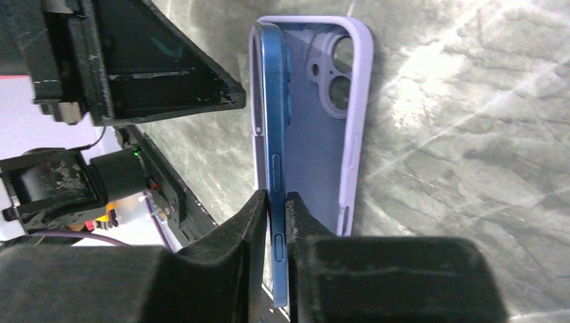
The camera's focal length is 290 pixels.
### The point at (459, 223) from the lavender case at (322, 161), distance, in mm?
71 mm

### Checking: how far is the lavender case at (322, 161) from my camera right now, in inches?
6 in

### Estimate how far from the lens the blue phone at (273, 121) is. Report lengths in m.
0.11 m

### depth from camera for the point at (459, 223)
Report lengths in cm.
12 cm

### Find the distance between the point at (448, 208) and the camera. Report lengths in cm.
12 cm

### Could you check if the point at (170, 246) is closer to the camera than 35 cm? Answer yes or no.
no

